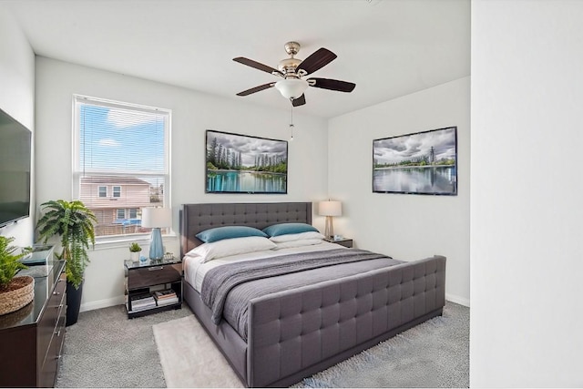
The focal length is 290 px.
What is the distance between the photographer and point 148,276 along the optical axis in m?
3.17

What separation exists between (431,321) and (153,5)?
3.68m

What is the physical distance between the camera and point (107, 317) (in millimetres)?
3008

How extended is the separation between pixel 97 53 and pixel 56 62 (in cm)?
57

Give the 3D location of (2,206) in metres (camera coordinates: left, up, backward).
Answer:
(1.69, -0.07, -1.69)

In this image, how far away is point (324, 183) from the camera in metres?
5.18

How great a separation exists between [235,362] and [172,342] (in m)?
0.84

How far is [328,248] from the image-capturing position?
383cm

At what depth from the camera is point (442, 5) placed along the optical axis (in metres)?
2.04

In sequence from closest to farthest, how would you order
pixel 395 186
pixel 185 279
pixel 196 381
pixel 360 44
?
pixel 196 381
pixel 360 44
pixel 185 279
pixel 395 186

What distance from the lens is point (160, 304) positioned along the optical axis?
10.4 feet

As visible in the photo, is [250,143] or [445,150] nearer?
[445,150]

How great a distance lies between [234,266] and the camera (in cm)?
281

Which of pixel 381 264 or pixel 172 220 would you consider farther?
pixel 172 220

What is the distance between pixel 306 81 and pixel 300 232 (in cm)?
235

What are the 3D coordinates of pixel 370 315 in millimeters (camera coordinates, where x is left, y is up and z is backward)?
(-654, -1005, -2398)

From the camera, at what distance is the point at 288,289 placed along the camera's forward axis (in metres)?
2.18

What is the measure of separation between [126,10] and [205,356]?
2719 millimetres

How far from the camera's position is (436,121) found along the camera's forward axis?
360cm

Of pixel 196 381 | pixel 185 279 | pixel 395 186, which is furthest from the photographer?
pixel 395 186

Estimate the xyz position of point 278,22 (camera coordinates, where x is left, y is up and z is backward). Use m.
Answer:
(0.10, 1.34, -2.26)

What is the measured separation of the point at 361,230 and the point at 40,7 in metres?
4.32

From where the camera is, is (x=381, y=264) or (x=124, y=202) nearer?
(x=381, y=264)
